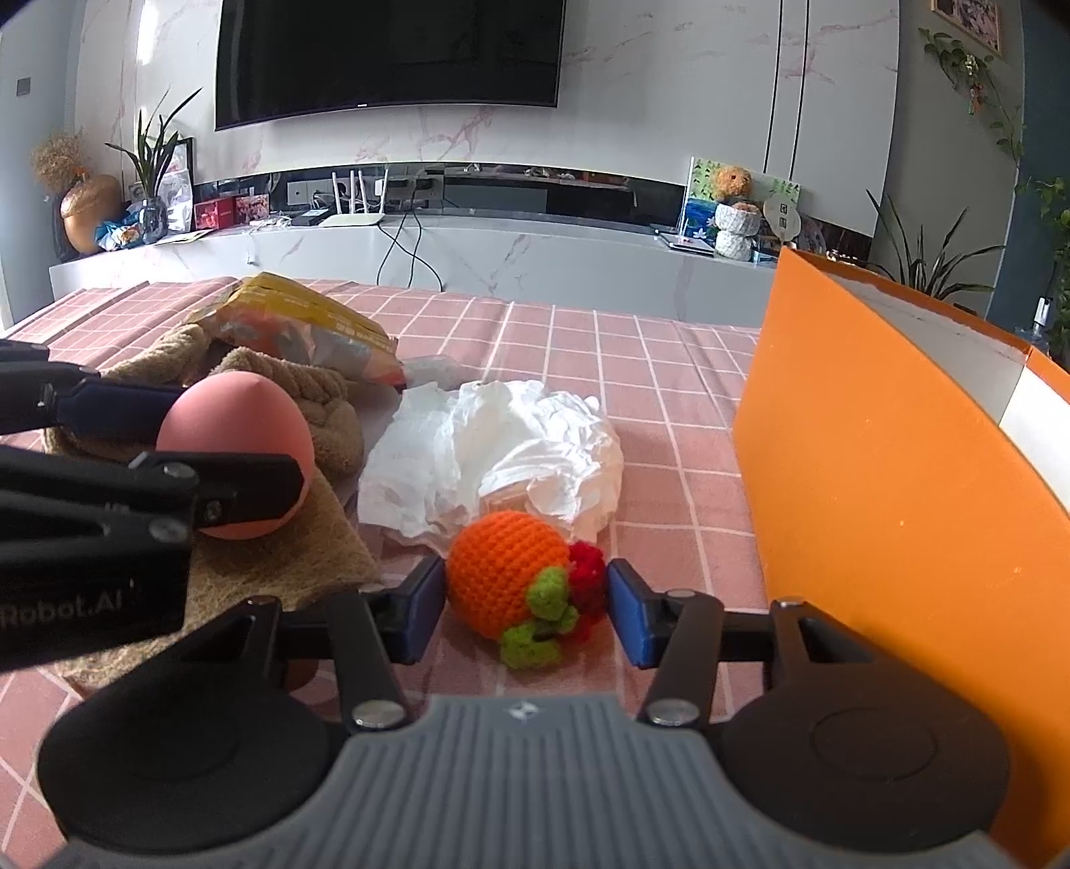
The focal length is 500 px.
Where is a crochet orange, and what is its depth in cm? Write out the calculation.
Position in the image: (495, 559)
Edge pixels: (462, 619), (536, 518)
Span in the image = √((536 - 462)² + (619 - 518)²) = 125 px
Real span ≈ 3.6 cm
Depth = focal length · real span / span in the image = 500 · 3.6 / 125 = 14.4 cm
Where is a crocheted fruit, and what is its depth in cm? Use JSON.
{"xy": [525, 589], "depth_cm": 13.1}
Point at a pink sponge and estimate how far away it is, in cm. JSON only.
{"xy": [235, 412], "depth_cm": 11.8}
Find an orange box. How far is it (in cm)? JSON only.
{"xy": [904, 436], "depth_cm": 10.6}
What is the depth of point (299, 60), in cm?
113.9
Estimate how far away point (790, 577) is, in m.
0.16
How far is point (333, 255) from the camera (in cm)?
138.4
